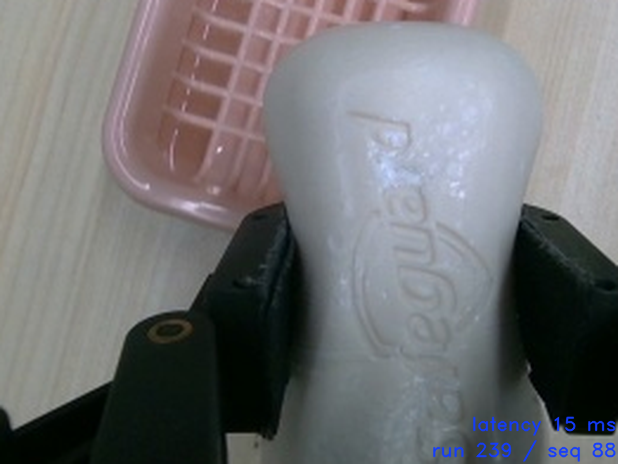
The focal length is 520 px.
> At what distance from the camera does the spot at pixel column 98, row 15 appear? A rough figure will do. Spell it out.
seven inches
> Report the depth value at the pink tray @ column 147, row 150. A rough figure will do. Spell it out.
six inches
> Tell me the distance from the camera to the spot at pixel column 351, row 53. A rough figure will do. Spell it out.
three inches
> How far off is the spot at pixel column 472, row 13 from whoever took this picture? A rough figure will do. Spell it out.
five inches
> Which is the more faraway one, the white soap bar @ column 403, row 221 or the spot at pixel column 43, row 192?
the spot at pixel column 43, row 192
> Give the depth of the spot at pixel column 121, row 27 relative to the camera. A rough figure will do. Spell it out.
seven inches
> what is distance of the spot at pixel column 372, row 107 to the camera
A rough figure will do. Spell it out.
three inches
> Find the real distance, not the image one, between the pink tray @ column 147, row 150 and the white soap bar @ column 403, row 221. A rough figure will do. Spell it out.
four inches
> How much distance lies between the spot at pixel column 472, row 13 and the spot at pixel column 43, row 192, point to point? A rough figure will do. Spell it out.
six inches
